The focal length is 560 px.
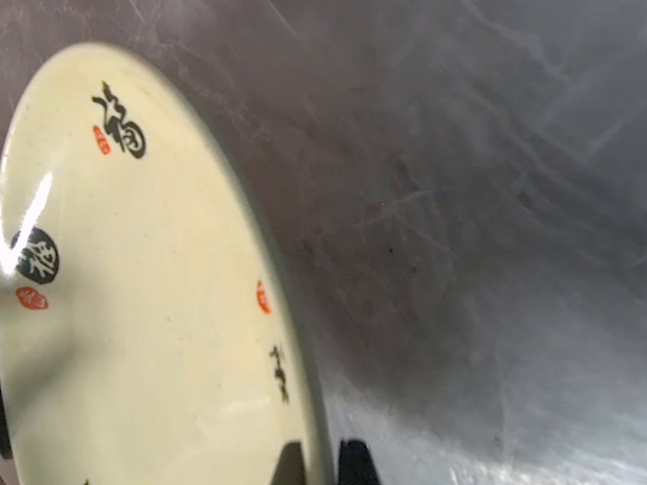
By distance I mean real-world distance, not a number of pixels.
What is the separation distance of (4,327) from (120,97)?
0.325ft

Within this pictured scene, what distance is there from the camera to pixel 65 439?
184 mm

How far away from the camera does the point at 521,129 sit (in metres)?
0.130

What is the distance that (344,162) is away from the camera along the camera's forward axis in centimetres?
17.7

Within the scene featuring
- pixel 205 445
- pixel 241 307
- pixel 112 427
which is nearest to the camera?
pixel 241 307

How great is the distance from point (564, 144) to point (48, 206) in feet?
0.469

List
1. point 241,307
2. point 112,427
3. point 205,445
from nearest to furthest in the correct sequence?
point 241,307, point 205,445, point 112,427

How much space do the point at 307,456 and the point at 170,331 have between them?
7.1 centimetres

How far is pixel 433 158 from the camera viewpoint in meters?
0.150

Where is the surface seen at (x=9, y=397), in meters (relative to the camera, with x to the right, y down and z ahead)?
(-0.102, 0.045, 0.189)

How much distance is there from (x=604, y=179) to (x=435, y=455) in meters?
0.088

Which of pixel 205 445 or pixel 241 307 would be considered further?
pixel 205 445

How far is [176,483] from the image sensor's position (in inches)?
6.04

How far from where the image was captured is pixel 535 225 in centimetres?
13.2

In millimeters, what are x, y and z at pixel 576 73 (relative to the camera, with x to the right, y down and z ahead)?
(56, -35, 118)

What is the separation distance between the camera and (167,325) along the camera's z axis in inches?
5.79

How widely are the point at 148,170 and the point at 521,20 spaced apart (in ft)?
0.311

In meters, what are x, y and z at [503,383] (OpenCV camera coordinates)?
(0.045, 0.032, 0.146)

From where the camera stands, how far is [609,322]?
12.3cm

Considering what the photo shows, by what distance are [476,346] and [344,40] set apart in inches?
3.64

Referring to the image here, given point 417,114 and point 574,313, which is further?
point 417,114

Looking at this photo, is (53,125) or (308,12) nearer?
(53,125)

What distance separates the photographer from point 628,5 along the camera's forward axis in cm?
10.8
